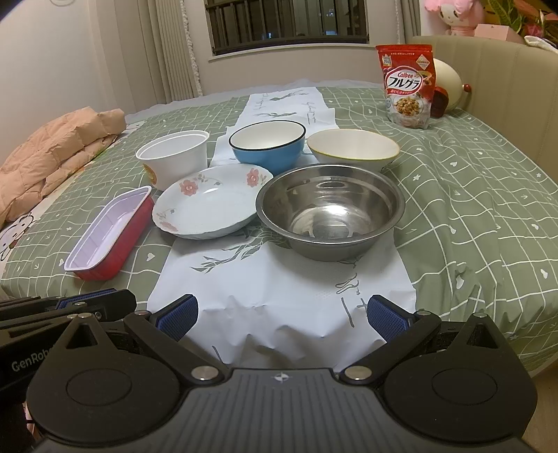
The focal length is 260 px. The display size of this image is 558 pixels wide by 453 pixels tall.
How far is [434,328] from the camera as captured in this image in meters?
0.073

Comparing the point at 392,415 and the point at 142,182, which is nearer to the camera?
the point at 392,415

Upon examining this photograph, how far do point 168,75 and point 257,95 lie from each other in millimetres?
1564

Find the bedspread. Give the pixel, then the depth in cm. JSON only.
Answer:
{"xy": [481, 195], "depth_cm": 32.1}

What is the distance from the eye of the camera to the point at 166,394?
4.6cm

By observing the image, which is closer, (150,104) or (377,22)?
(377,22)

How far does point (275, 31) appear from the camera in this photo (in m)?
1.794

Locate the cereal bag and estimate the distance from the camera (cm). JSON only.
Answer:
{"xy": [408, 87], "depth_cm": 58.0}

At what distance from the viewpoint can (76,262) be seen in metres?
0.304

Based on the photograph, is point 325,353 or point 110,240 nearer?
point 325,353

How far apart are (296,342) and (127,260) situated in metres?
0.246

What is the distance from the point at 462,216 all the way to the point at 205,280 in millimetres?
352

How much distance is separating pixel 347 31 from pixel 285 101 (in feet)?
5.358

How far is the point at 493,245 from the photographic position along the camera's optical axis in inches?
9.74

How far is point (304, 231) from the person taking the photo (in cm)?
32.8

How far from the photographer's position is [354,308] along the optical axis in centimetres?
22.8

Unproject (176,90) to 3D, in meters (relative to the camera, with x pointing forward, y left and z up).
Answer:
(2.047, 0.980, 1.378)

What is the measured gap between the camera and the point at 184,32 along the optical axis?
5.563 feet

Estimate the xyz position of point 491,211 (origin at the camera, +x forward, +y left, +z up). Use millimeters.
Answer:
(286, -306, 36)
